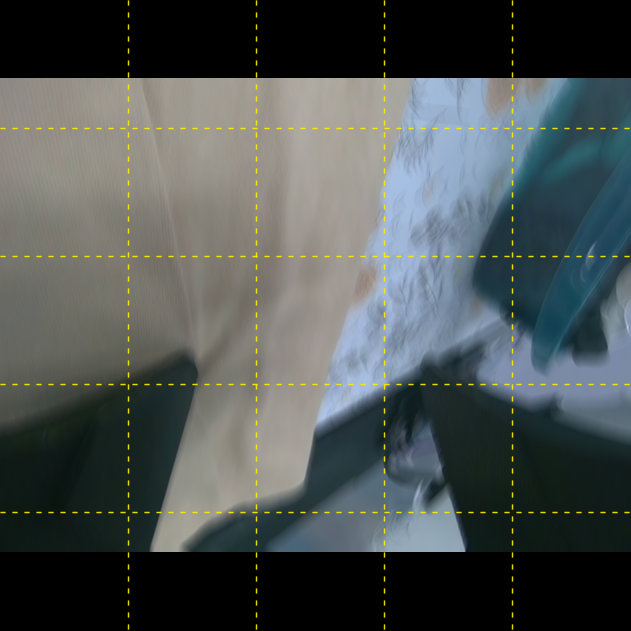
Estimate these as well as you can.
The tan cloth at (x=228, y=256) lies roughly 5 centimeters from the fingertips.
